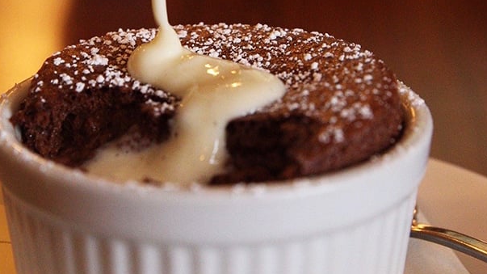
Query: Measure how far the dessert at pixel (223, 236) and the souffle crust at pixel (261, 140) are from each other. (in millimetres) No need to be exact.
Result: 27
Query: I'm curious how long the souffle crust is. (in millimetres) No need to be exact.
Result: 83
